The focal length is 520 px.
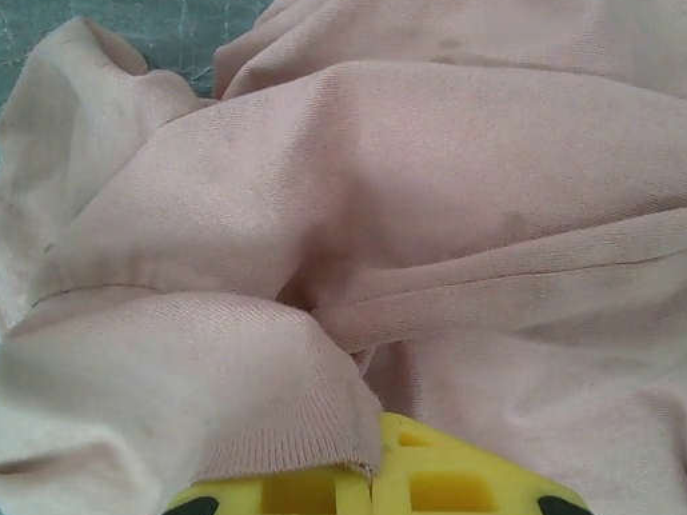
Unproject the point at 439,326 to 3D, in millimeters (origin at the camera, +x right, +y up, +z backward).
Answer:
(24, -17, -127)

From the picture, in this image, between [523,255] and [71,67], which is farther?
[71,67]

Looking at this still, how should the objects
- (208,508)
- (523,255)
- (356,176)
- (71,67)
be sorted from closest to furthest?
(208,508) < (523,255) < (356,176) < (71,67)

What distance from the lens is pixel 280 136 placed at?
136mm

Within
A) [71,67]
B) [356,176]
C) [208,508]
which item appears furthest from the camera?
[71,67]

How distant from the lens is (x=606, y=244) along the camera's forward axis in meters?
0.109

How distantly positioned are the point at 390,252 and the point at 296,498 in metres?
0.083

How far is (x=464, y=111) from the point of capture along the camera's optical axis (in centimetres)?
13.0

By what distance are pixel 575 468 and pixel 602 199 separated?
93mm

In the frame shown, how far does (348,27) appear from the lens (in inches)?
6.24

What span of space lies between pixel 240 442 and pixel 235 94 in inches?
4.67

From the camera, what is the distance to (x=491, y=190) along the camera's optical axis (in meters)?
0.127

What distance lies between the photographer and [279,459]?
72 mm

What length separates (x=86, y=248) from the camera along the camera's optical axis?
0.527 feet

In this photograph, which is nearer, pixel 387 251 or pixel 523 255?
pixel 523 255

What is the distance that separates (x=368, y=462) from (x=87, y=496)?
0.399 ft

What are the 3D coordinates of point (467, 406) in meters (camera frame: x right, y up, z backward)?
(0.039, -0.047, -0.163)

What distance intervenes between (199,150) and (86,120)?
55mm

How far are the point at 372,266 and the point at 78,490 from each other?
0.106 meters

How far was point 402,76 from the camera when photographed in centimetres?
13.5

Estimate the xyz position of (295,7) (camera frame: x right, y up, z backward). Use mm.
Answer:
(-16, 85, -175)

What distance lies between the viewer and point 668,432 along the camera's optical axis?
0.500 ft
